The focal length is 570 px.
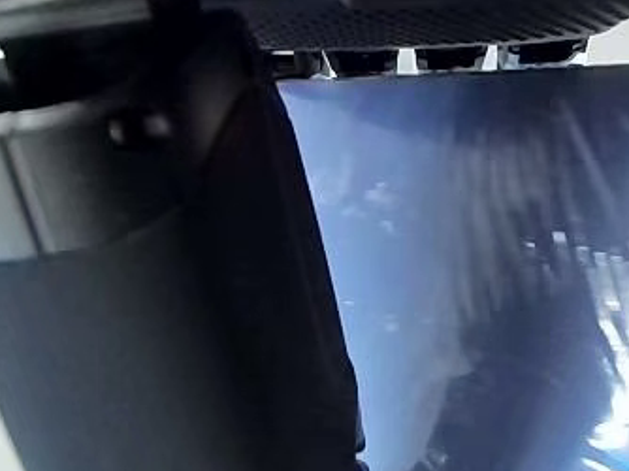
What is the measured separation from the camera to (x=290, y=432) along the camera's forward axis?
6.6 cm

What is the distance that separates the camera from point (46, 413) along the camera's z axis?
5.7cm

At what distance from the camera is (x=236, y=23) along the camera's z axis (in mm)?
60

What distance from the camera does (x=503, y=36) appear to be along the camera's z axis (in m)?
0.073

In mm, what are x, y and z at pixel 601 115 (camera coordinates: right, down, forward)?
(69, -28, 127)

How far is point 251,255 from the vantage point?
0.062m

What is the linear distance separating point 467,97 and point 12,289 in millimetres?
115

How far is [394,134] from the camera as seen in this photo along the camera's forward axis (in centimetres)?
14.8

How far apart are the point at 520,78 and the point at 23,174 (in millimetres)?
117

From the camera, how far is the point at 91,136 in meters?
0.050

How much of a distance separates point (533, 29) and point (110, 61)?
0.051m

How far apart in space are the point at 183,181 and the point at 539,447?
114mm

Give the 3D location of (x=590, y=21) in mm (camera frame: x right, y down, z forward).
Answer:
(35, -27, 67)

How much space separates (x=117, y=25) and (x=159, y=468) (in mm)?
43

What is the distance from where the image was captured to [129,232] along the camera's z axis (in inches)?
2.12

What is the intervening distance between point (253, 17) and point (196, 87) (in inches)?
0.55

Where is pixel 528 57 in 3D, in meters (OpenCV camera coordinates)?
(0.052, -0.044, 0.131)

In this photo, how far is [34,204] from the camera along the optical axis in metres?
0.051
